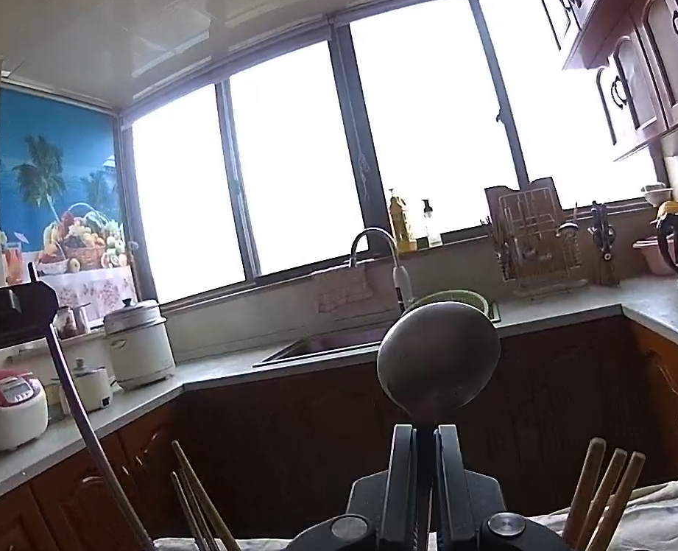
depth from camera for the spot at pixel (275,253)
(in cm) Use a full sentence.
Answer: In camera coordinates, the spot at pixel (275,253) has a depth of 219.8 cm.
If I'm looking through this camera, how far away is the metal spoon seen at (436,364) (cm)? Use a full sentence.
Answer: The depth of the metal spoon seen at (436,364) is 11.3 cm.
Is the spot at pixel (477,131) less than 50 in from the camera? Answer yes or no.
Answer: no
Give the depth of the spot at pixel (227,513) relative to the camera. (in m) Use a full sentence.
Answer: Looking through the camera, the spot at pixel (227,513) is about 1.484 m away.
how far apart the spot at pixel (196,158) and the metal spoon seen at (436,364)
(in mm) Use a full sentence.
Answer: distance from the spot at pixel (196,158) to the metal spoon seen at (436,364) is roughly 2407 mm
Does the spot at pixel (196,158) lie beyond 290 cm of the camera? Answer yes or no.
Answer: no
